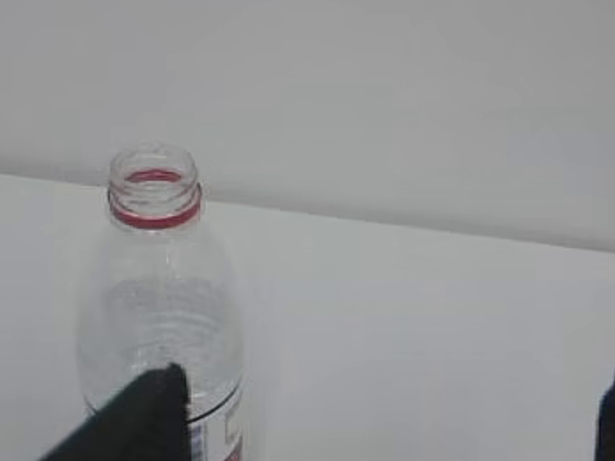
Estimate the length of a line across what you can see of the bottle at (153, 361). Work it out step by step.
Physical span ≈ 6.1 cm
Edges: (77, 364), (243, 359)
Span in the image = √((243 − 77)² + (364 − 359)²) = 166 px
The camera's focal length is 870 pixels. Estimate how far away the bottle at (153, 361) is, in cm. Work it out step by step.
Distance = focal length × physical span ÷ span in the image = 870 × 6.1 ÷ 166 = 32.0 cm
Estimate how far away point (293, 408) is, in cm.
49.8
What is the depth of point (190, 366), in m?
0.320
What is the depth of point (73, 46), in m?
0.592
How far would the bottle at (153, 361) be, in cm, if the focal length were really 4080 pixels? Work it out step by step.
Distance = focal length × physical span ÷ span in the image = 4080 × 6.1 ÷ 166 = 149.9 cm
